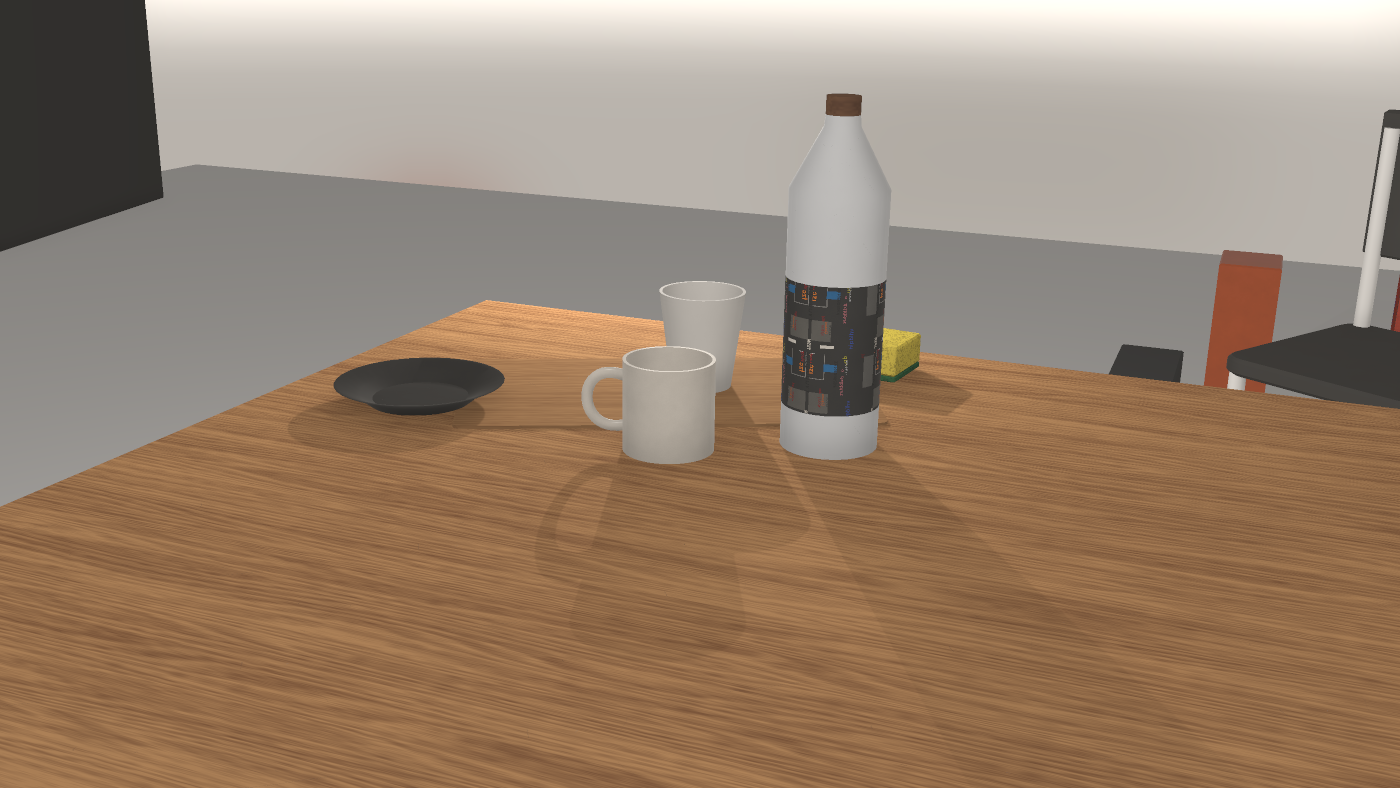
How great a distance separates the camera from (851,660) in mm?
908

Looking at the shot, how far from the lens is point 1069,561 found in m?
1.061

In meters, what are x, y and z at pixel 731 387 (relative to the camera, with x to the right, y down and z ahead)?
(0.032, -0.007, 1.451)

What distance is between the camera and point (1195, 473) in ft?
4.081

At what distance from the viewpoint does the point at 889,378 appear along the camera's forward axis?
4.843 ft

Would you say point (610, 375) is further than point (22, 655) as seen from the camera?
Yes

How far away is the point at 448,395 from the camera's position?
1396mm

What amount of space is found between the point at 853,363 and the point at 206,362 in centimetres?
303.9

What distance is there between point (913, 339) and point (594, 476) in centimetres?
44.7

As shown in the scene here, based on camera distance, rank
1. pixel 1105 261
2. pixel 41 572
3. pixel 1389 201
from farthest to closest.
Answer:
1. pixel 1105 261
2. pixel 1389 201
3. pixel 41 572

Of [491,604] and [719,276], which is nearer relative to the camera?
[491,604]

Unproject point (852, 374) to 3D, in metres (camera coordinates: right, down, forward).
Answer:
(0.132, -0.017, 1.240)

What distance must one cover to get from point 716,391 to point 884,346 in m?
0.183

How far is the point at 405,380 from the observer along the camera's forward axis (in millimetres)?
1435

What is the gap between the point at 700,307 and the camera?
1391mm

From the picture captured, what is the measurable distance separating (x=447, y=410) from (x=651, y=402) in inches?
9.19

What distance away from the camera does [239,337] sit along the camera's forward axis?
4.142m

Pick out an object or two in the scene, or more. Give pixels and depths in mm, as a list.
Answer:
- cup [705, 321]: 1397 mm
- plate [419, 385]: 1426 mm
